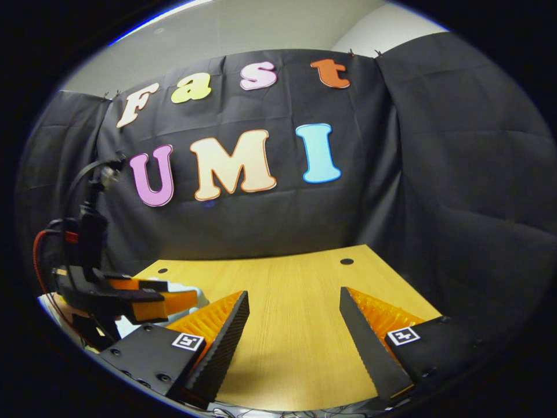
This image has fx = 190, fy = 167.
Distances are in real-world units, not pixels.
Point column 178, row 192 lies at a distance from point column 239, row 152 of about 356 mm.
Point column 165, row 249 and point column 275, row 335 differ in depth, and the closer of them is point column 275, row 335.
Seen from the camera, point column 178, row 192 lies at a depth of 780 mm.
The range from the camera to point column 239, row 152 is 782 mm.
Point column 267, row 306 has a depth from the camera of 486 mm.
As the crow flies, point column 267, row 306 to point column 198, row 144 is 796 mm.
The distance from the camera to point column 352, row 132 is 776 mm.
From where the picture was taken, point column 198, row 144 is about 757 mm away.
